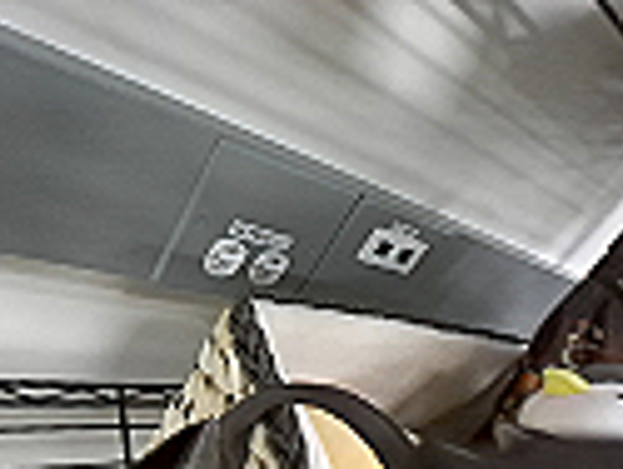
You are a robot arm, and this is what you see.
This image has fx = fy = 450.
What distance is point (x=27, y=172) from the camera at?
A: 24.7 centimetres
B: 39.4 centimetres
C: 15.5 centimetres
A
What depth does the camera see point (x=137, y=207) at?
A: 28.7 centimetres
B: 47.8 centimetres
A
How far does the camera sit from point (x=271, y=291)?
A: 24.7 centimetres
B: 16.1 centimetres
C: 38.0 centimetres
C
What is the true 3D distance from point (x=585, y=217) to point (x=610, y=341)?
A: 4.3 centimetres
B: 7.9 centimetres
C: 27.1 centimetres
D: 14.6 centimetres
C
